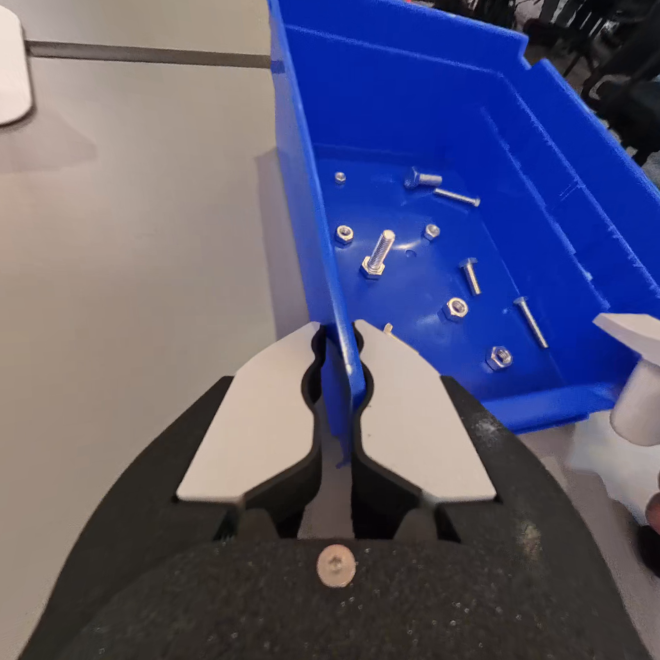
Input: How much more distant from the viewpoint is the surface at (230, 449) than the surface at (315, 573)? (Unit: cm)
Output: About 2.5 centimetres.
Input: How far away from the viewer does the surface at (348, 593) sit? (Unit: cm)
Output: Around 4.4 centimetres.
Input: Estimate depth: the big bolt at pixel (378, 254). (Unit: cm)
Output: Maybe 22.7 centimetres.
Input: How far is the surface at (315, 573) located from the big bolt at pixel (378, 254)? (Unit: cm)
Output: 20.6 centimetres
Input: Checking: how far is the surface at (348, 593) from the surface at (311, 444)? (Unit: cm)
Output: ~3.1 centimetres
